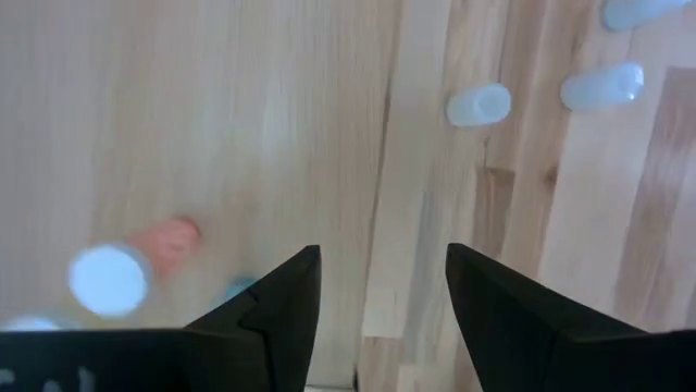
gripper advance to level with the white bottle at pixel (610,86): 195 mm
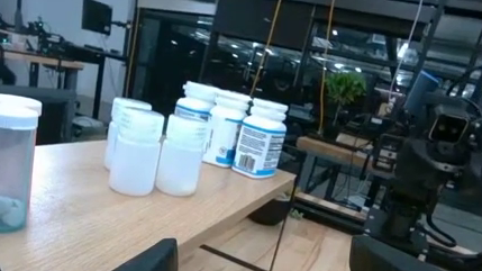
gripper advance to level with the small pale-blue translucent bottle at pixel (6,120): 67 mm
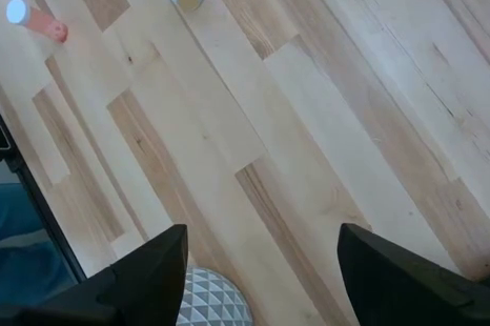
gripper advance to level with the patterned pot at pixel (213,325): 124 mm
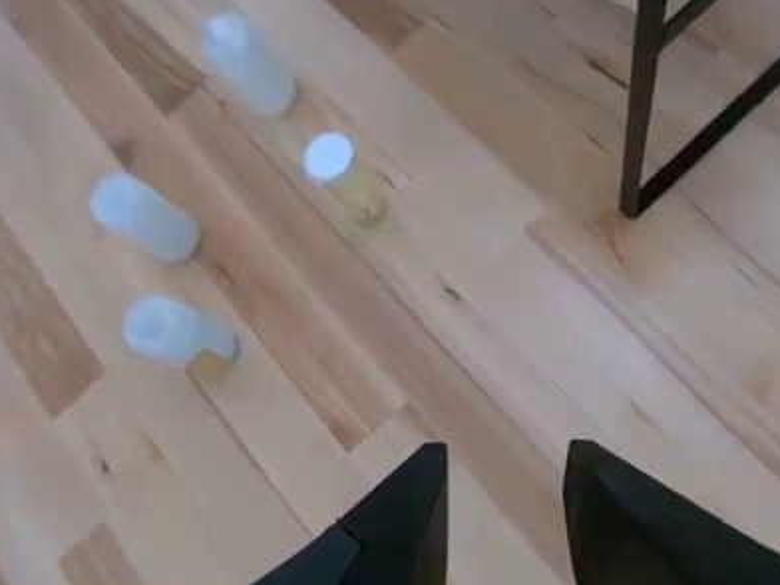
gripper advance to level with the pale translucent bottle at pixel (341,174): 242 mm
